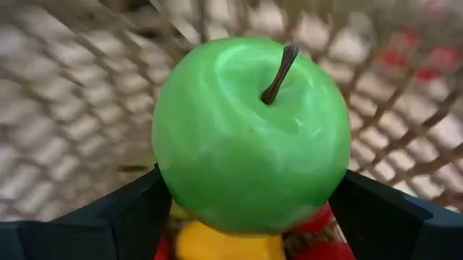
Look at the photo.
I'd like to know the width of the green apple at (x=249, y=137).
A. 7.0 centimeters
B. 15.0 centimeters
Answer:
A
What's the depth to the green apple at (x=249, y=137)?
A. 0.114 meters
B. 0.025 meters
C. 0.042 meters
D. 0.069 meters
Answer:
D
